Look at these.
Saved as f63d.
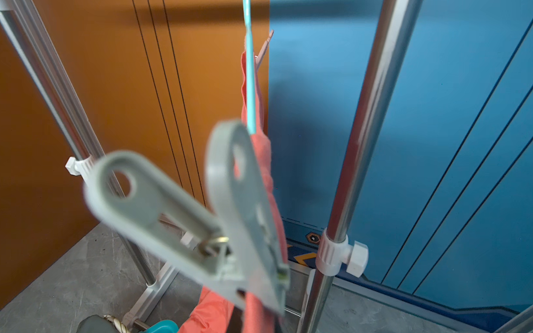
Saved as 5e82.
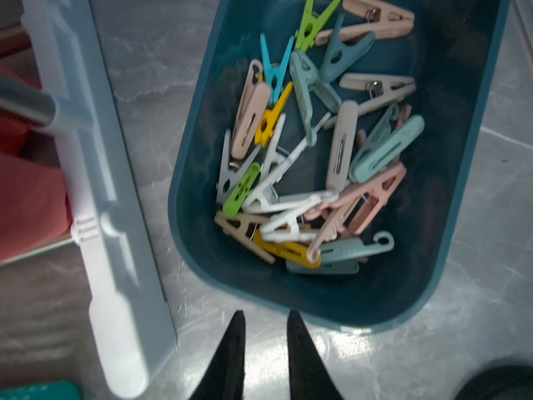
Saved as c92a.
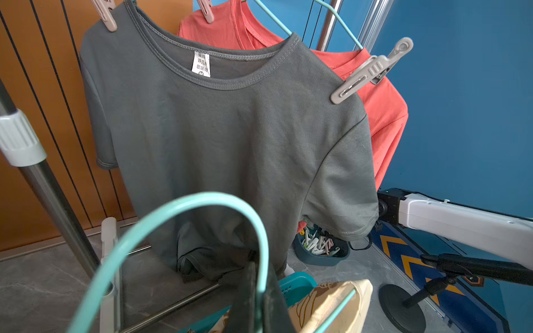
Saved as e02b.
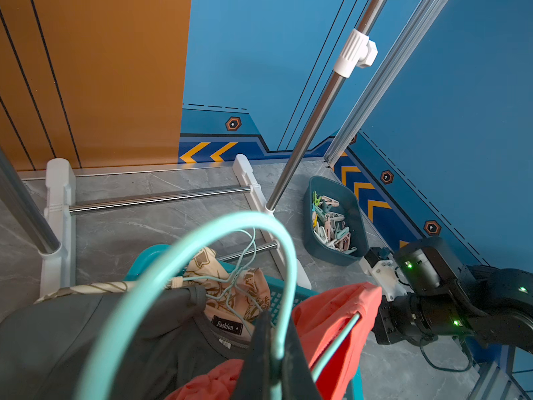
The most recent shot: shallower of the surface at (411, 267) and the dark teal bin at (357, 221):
the surface at (411, 267)
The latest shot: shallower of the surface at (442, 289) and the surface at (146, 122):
the surface at (442, 289)
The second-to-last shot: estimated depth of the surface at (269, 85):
0.221 m
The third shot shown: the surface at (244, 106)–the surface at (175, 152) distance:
0.156 m
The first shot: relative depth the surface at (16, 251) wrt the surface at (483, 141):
0.206 m
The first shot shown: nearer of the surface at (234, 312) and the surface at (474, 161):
the surface at (234, 312)
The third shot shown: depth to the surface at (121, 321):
0.365 m
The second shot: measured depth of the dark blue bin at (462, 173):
0.127 m
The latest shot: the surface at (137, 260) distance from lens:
0.323 m
